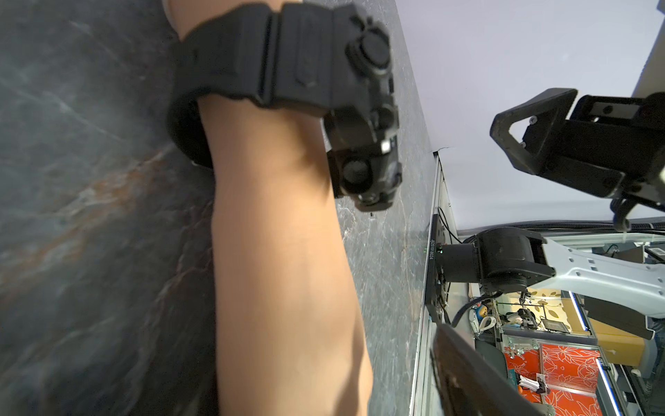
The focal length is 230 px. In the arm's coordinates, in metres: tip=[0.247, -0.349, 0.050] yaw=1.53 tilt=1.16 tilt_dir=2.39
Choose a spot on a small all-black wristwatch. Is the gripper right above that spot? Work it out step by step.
Small all-black wristwatch: pixel (306, 58)
Going straight down, the gripper lands at: (335, 336)
Error right in the picture: about -0.052 m
Error up in the picture: about 0.073 m
Picture right, in the arm's axes = (cos(yaw), sin(yaw)) = (cos(1.53), sin(1.53)) = (0.041, 0.999)
Picture up, in the arm's axes = (-sin(yaw), cos(yaw)) = (-0.999, 0.041)
Move = error right * picture right + error up * picture up = -0.052 * (0.041, 0.999) + 0.073 * (-0.999, 0.041) = (-0.075, -0.049) m
Target = tip + move = (0.247, -0.349) + (-0.075, -0.049) = (0.172, -0.398) m
Distance to move = sqrt((-0.075)^2 + (-0.049)^2) = 0.090 m
Lined up (within 0.02 m)? 0.090 >= 0.02, so no
